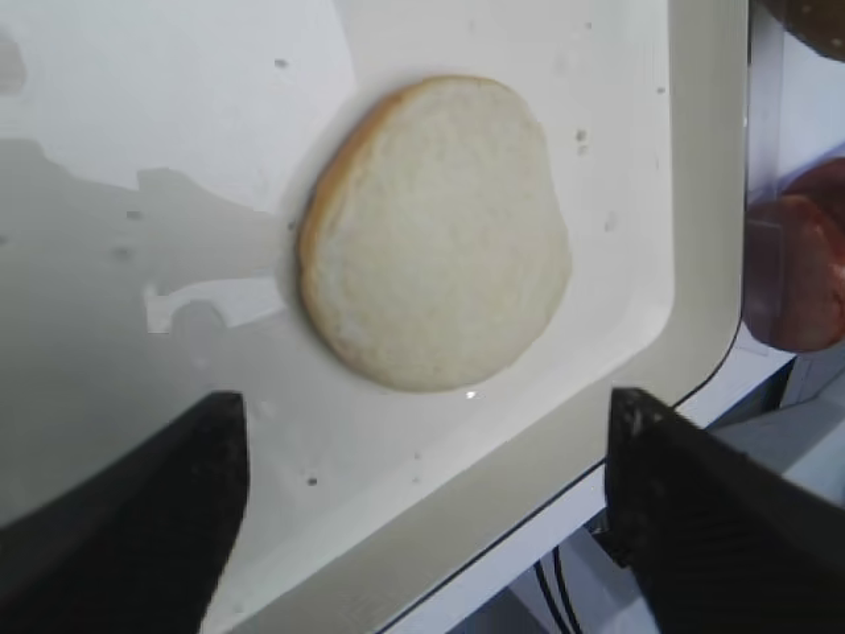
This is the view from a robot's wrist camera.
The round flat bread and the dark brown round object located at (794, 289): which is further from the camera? The dark brown round object
